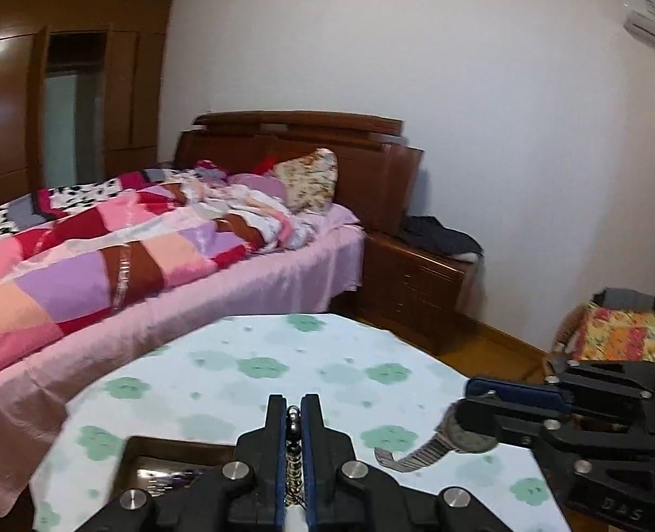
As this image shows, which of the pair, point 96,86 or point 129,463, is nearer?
point 129,463

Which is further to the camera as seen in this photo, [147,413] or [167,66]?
[167,66]

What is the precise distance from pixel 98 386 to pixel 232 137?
87.67 inches

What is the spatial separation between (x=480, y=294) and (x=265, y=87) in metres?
2.013

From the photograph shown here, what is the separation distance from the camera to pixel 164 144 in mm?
3024

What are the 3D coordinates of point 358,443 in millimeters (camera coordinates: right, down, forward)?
(40, 203, 344)

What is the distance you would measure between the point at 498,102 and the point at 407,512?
6.188 ft

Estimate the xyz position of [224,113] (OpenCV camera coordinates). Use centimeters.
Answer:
(-76.1, -122.6, 232.9)

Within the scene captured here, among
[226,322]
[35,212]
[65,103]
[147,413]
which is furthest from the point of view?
[65,103]

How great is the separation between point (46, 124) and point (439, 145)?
12.302ft

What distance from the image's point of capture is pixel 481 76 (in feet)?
4.706

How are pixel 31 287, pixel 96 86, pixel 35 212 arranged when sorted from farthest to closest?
pixel 96 86
pixel 35 212
pixel 31 287

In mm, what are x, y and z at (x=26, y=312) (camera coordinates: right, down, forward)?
(-698, 75, 533)

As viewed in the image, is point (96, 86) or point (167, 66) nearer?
point (96, 86)

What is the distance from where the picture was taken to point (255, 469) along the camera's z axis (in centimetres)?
7.3

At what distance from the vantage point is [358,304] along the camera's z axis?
1738 millimetres

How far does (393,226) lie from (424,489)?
1474 mm

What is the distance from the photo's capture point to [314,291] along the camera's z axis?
4.525ft

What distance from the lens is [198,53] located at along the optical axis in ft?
8.115

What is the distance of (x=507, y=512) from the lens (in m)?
0.251

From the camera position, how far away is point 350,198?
1.766 m

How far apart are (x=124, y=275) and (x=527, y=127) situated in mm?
1857

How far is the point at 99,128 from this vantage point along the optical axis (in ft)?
7.825
